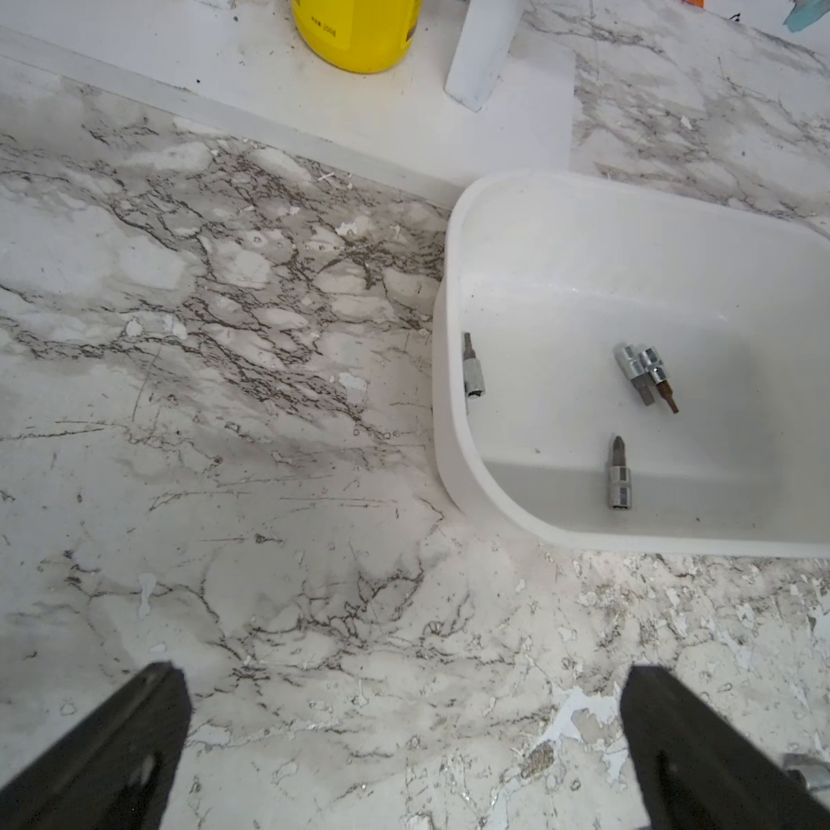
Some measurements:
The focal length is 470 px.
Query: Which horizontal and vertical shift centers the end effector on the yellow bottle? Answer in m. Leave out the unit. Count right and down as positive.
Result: -0.024, -0.150
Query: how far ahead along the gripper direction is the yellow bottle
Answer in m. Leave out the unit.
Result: 0.248
